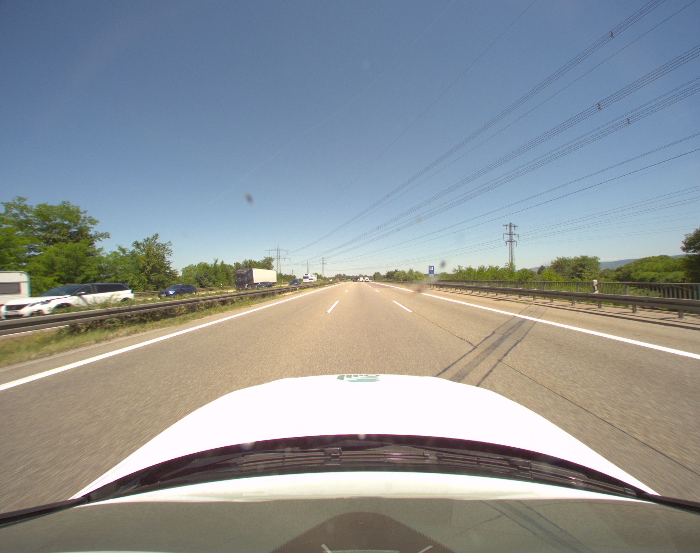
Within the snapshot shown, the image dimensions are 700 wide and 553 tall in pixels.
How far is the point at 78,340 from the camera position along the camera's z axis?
6.58m

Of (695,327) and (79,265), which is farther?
(79,265)

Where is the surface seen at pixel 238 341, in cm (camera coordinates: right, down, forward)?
(-287, 162, 645)

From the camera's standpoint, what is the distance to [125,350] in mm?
5710

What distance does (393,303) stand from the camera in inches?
612

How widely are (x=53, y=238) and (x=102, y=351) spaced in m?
37.6

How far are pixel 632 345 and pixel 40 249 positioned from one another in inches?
1768

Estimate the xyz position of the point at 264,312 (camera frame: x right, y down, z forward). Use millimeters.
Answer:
(-4213, 1720, 12261)

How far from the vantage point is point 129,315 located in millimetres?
8966

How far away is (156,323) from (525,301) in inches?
675

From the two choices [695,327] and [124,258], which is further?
[124,258]

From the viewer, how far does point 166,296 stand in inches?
434

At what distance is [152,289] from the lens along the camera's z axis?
1575cm

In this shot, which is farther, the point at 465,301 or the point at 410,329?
the point at 465,301

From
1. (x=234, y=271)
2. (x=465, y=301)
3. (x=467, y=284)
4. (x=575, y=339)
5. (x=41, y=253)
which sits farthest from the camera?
(x=234, y=271)

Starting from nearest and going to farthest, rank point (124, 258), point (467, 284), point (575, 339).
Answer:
point (575, 339)
point (467, 284)
point (124, 258)

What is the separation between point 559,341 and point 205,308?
13708 millimetres

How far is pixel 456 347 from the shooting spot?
18.4 feet

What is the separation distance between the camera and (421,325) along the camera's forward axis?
8137mm

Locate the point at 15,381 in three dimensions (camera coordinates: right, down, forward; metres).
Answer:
(-5.22, 1.62, 4.02)

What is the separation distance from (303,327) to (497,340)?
5.26 metres

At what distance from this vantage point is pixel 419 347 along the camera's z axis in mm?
5641

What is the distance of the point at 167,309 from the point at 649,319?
56.2ft
